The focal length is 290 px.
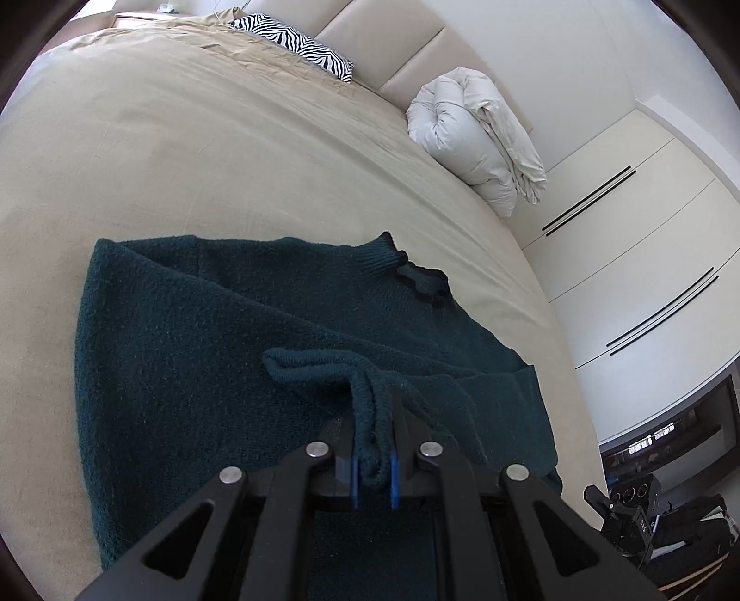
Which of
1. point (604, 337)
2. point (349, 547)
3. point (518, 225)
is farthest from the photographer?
point (518, 225)

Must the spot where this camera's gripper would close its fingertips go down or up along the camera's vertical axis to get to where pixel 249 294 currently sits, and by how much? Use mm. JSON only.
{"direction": "up", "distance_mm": 48}

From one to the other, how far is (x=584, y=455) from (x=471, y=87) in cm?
135.3

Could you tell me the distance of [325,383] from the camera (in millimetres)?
118

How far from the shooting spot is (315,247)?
187 millimetres

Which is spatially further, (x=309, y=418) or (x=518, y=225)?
(x=518, y=225)

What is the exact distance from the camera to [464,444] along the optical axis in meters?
0.190

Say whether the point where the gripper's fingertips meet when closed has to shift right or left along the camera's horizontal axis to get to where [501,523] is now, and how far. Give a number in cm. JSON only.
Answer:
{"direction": "right", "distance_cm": 3.6}

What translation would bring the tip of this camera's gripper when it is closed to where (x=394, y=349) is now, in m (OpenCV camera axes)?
(0.017, -0.014, 0.066)

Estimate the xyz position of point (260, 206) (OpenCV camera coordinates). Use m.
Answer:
(-0.084, -0.086, 0.192)

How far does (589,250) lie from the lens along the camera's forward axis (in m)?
1.498

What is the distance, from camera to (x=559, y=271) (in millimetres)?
1674

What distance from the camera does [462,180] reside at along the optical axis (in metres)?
1.055

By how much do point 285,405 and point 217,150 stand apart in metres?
0.220

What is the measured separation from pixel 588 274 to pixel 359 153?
1841mm

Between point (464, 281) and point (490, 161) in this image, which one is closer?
point (464, 281)

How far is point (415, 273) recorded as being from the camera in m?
0.266

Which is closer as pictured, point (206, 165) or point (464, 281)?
point (206, 165)

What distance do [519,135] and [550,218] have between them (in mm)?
1206

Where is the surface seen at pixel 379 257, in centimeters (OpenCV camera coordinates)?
(0.7, -4.9, 22.5)

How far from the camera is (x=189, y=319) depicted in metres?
0.109

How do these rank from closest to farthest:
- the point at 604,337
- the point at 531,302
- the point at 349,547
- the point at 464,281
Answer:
the point at 349,547 → the point at 464,281 → the point at 531,302 → the point at 604,337

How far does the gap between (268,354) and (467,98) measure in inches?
47.54

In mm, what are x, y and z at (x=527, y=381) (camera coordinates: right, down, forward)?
(220, 87, 347)

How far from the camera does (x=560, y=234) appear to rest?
1702 millimetres

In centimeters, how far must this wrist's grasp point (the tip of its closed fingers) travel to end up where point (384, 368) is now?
5.0

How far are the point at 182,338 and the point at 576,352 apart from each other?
6.473 feet
